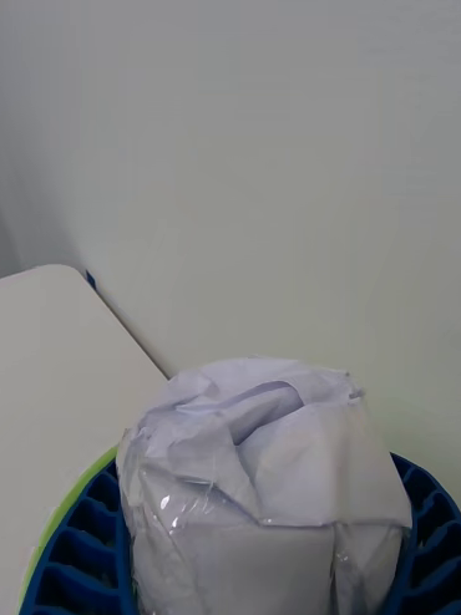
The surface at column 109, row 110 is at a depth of 18.0 in.
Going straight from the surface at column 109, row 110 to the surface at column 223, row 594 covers 17.8 in.
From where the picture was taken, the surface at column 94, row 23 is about 16.7 in away.
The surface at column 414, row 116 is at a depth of 8.4 in.
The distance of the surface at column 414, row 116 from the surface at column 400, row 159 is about 0.8 in.
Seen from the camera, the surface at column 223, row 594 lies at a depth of 3.3 in.
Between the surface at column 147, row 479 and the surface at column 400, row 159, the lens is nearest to the surface at column 147, row 479.
